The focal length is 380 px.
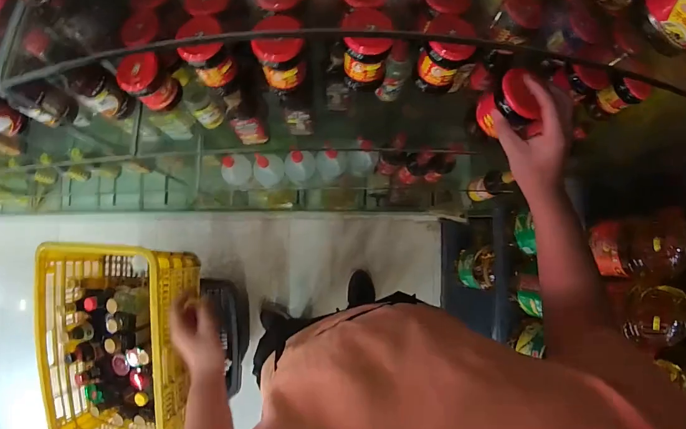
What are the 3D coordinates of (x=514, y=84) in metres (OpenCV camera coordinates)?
(0.201, -0.151, 0.396)

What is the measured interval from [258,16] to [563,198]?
462 millimetres

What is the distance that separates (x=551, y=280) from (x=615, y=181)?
32.5 cm

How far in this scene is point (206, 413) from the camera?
1.488 feet

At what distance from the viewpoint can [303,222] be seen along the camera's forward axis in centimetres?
153.4

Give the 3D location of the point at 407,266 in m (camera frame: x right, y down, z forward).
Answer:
(0.264, 0.212, 1.542)

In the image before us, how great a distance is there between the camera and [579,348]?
12.07 inches

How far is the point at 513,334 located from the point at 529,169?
69.6 centimetres

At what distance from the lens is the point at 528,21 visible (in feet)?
1.630

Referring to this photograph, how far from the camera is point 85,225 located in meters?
1.497

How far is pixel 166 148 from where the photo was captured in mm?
873

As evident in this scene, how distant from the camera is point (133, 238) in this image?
1.517 meters

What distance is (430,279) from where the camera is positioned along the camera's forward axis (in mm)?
1541

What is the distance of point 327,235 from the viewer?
154.0 centimetres

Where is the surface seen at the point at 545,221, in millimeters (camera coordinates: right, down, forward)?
(243, 6, 415)
